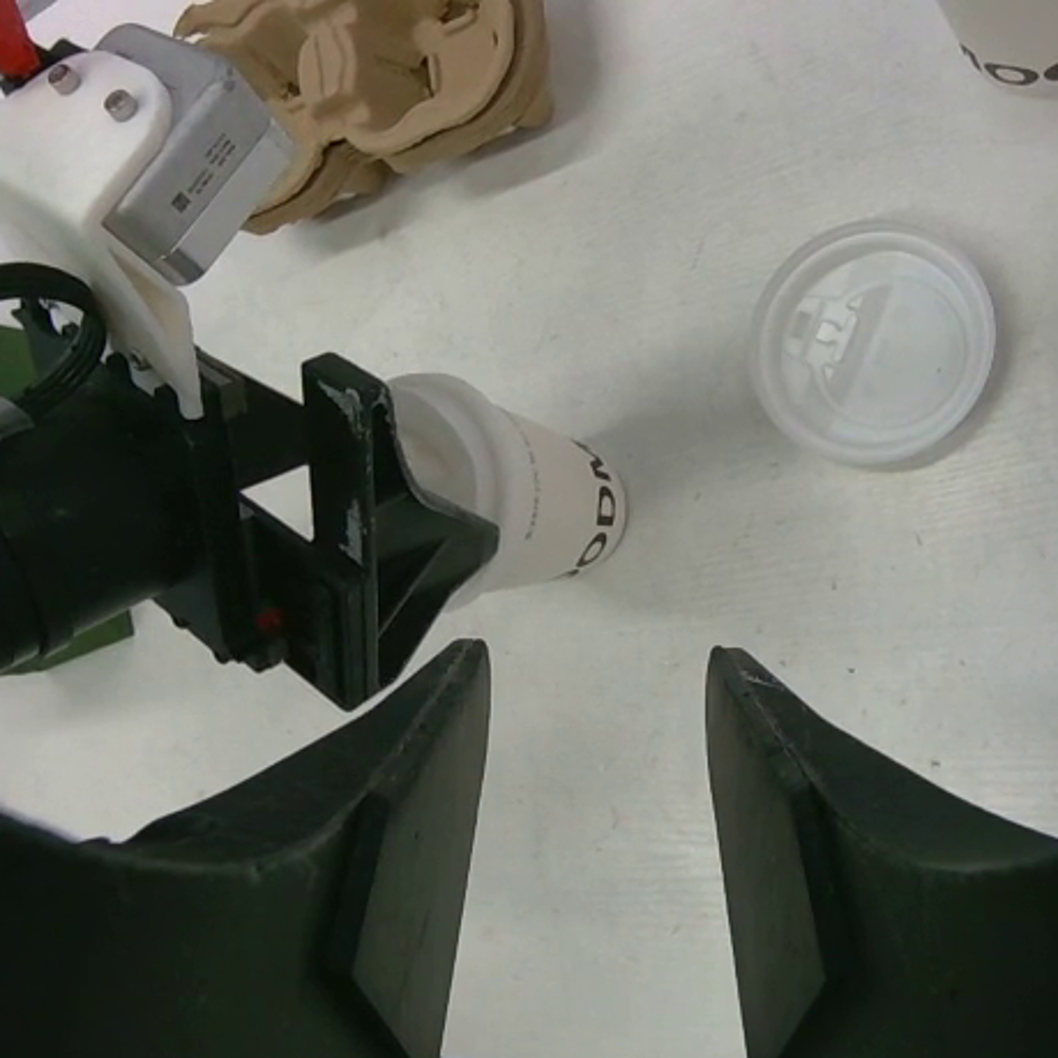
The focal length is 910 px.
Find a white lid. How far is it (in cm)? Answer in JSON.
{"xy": [874, 323], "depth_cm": 35.5}
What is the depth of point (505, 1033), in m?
0.453
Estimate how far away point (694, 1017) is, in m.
0.404
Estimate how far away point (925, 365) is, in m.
0.348
